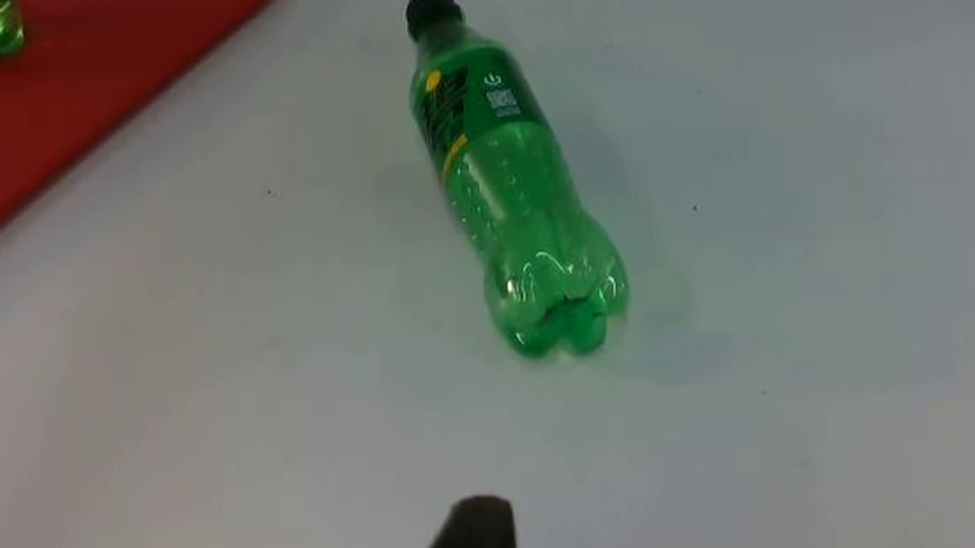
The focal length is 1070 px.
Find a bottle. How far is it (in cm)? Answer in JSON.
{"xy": [554, 266], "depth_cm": 44.9}
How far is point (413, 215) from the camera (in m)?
0.53
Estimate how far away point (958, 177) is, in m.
0.53
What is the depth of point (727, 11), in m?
0.62
